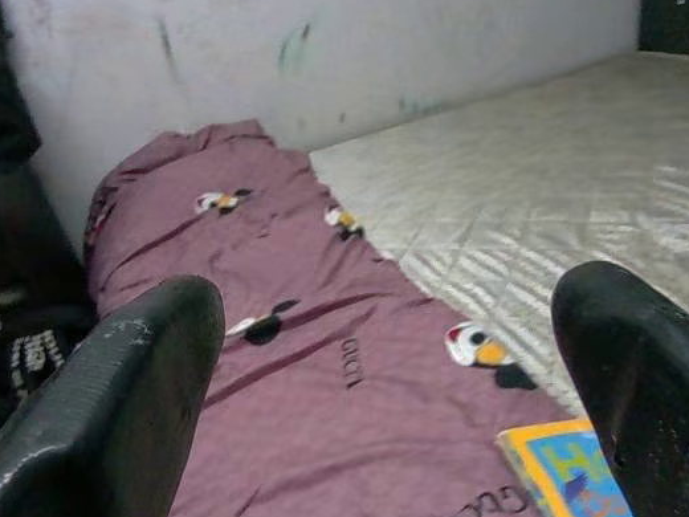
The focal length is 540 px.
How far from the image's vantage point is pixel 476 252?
87.3 centimetres

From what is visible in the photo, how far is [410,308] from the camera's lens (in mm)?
737

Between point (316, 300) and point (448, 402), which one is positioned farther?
point (316, 300)

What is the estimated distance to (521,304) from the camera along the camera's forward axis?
28.91 inches

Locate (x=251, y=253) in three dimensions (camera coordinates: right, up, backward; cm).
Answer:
(-16.5, 0.8, -96.0)

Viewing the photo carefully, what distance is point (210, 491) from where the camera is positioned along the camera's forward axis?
0.55m

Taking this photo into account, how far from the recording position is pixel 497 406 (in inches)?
22.19

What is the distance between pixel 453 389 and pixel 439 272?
0.916 ft

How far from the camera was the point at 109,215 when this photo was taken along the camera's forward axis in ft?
3.98

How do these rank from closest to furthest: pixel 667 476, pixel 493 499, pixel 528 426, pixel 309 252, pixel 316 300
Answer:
pixel 667 476
pixel 493 499
pixel 528 426
pixel 316 300
pixel 309 252

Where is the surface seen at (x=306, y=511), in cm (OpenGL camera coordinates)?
(-3.5, -23.5, -49.7)

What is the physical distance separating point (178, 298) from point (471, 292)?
0.73 metres

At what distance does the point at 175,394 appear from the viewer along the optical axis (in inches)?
3.15

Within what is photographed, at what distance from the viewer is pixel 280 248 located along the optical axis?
37.56 inches

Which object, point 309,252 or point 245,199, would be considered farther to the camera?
point 245,199

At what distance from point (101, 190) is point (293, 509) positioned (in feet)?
3.40

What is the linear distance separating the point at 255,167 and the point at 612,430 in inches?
48.60
